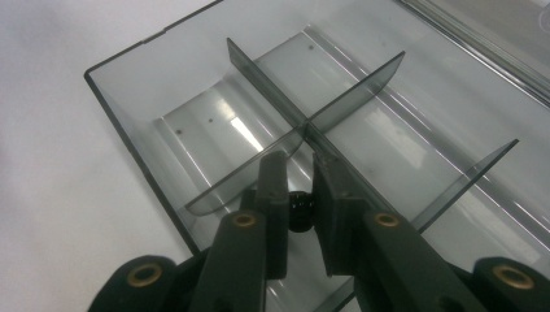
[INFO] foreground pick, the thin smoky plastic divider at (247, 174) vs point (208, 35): the thin smoky plastic divider at (247, 174)
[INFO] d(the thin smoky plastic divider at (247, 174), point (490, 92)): 0.142 meters
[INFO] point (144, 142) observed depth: 0.146 meters
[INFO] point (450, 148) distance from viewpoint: 0.138 meters
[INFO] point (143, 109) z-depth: 0.154 meters
